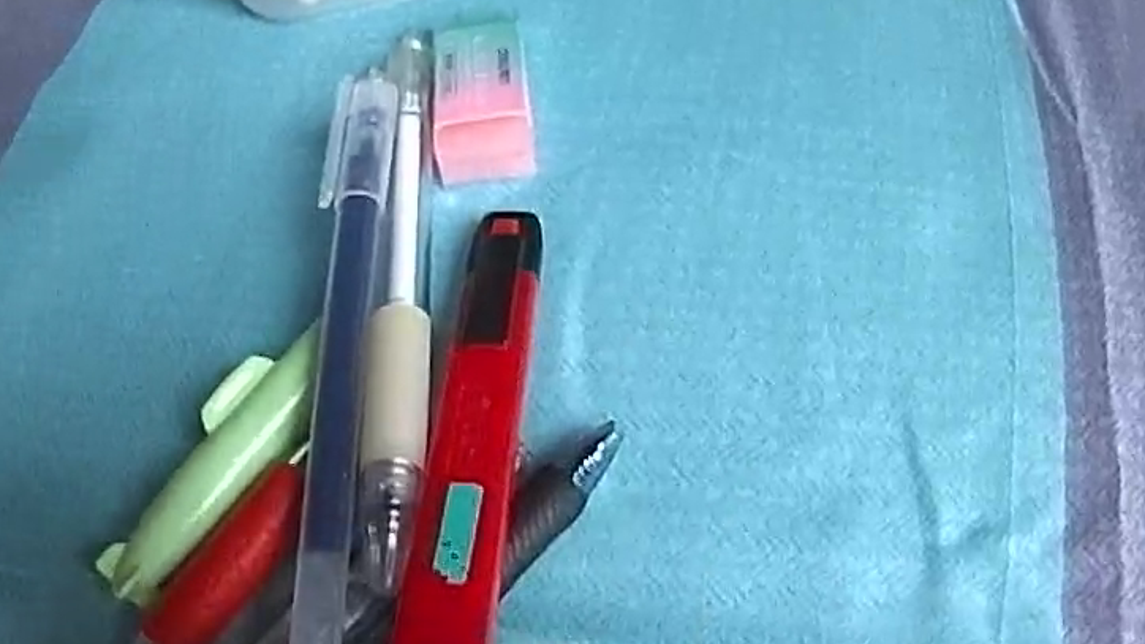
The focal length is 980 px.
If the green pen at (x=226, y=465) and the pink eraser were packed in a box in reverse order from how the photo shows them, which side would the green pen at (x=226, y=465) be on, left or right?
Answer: right
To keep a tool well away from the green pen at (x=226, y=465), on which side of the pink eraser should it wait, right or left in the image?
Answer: right
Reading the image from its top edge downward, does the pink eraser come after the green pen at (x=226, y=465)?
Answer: no
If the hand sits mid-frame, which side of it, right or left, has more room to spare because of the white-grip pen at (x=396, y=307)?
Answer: right
